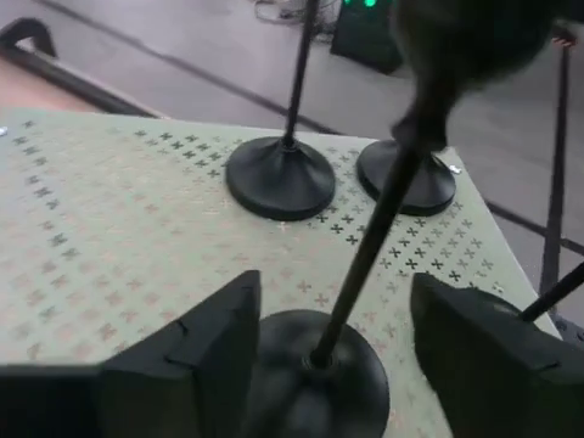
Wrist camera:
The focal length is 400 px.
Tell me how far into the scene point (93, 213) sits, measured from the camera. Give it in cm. 21.0
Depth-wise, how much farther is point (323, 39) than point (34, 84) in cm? 240.6
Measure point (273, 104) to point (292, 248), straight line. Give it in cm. 196.8
